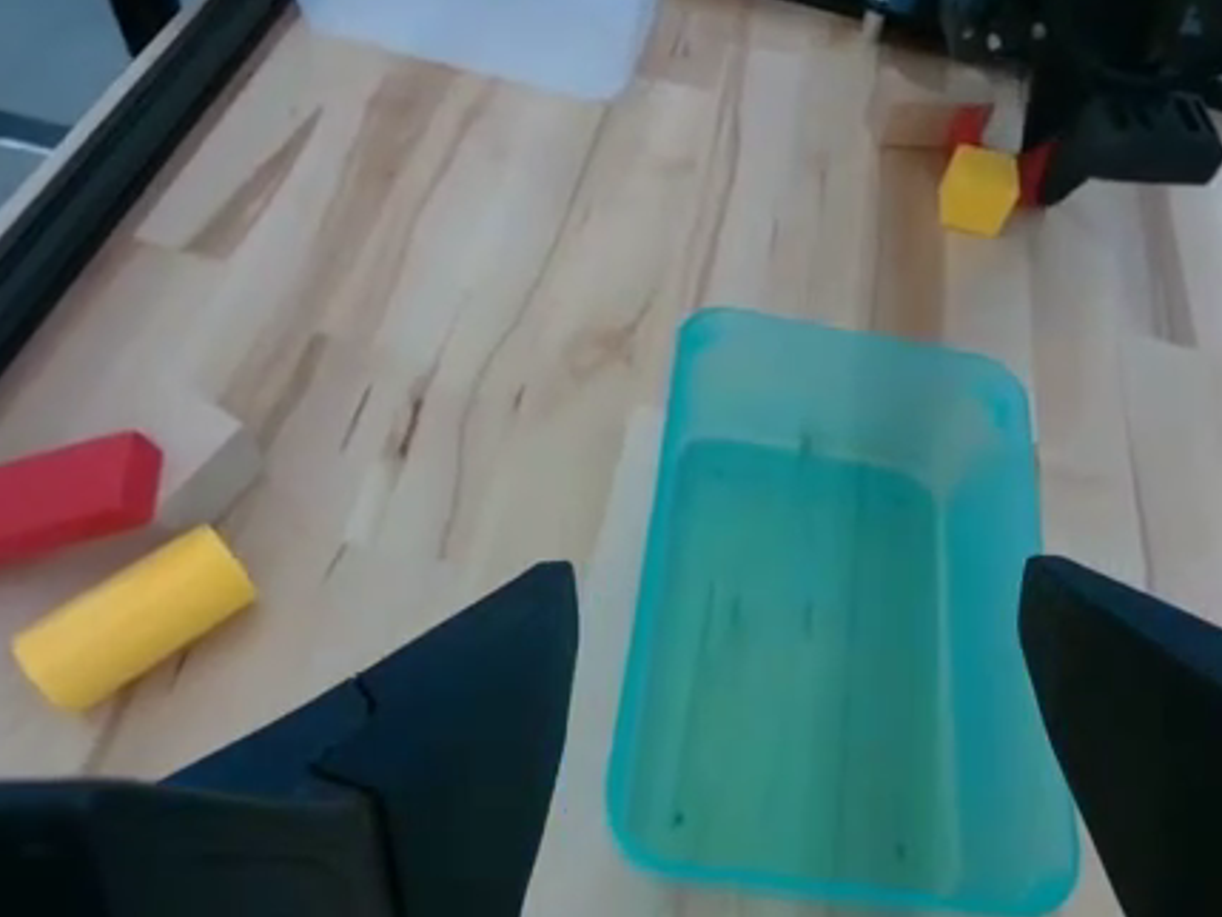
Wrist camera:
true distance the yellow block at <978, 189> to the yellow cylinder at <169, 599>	38.9 centimetres
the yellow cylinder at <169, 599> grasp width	2.8 centimetres
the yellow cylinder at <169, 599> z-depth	27.8 centimetres
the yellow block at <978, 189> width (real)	3.8 centimetres
